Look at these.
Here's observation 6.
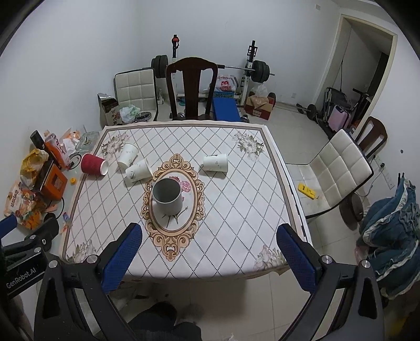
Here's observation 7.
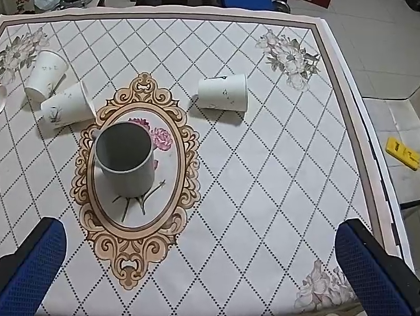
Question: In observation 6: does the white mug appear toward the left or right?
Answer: left

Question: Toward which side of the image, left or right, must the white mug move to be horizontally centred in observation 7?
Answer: right

